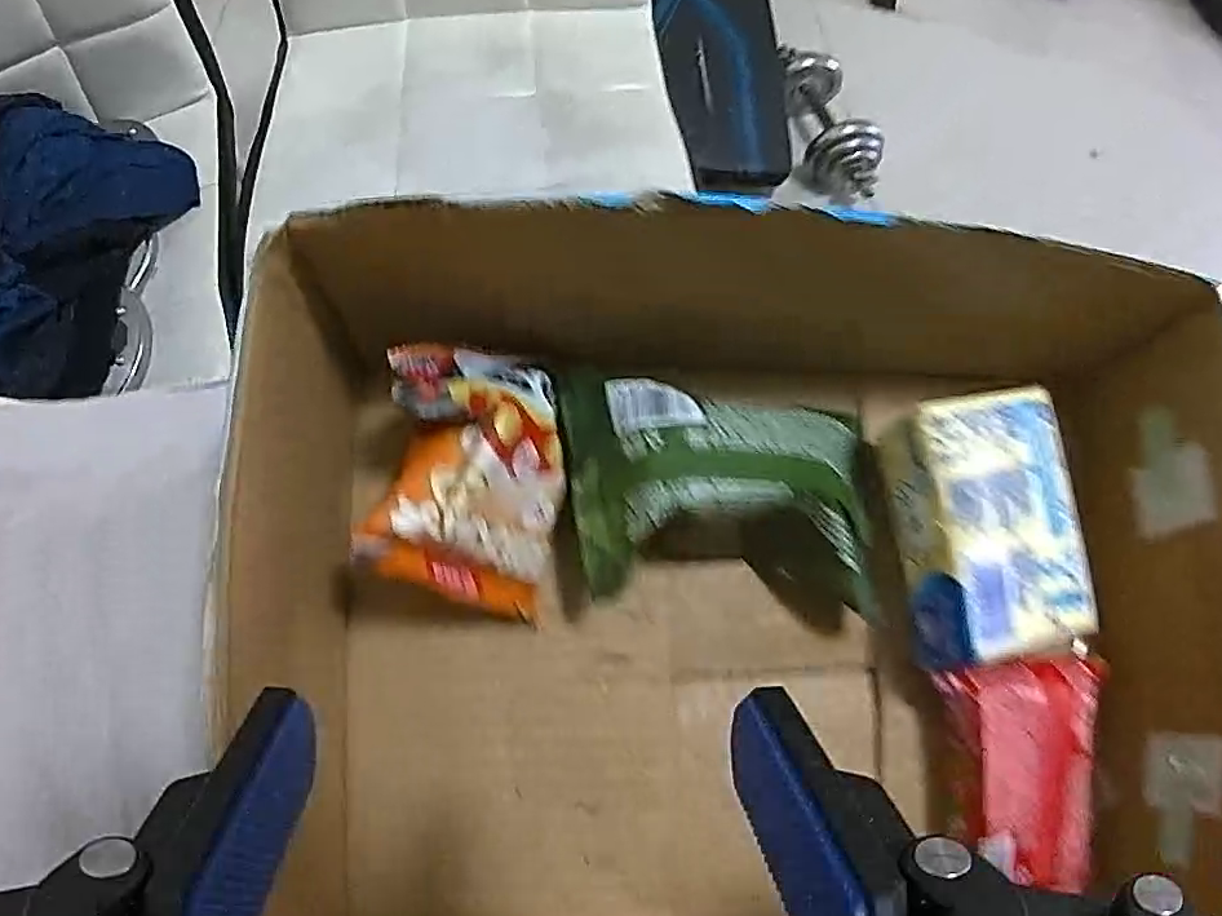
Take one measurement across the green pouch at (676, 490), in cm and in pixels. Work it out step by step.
True size: about 10.1 cm
Opposite edges: (568, 482), (862, 505)
Size in the image = sqrt((862 - 568)^2 + (505 - 482)^2) = 295 px
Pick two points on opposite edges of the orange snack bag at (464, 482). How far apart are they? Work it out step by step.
True size: about 7.7 cm
Opposite edges: (443, 594), (489, 354)
Size in the image = sqrt((489 - 443)^2 + (594 - 354)^2) = 244 px
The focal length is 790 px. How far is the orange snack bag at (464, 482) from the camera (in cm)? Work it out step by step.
Depth = focal length * true size / size in the image = 790 * 7.7 / 244 = 24.9 cm
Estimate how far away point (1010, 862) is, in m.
0.223
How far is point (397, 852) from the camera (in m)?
0.256
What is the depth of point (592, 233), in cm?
20.4
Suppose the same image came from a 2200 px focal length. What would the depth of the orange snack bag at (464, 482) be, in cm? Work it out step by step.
Depth = focal length * true size / size in the image = 2200 * 7.7 / 244 = 69.4 cm
